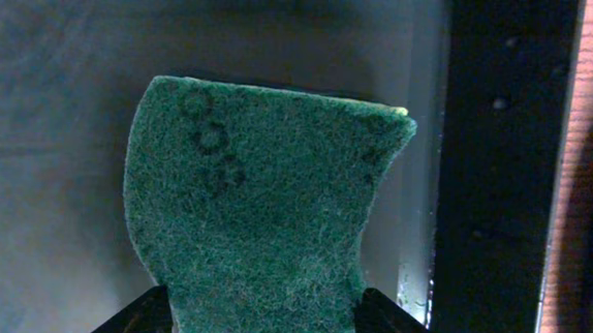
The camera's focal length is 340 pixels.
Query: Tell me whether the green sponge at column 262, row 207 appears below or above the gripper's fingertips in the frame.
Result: The green sponge at column 262, row 207 appears above the gripper's fingertips in the frame.
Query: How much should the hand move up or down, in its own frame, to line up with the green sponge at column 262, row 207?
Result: It's 2.8 centimetres up in the gripper's frame.
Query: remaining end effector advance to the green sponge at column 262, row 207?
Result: 0.6 centimetres from the fingertips.
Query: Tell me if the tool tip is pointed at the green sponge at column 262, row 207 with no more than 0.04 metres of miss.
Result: yep
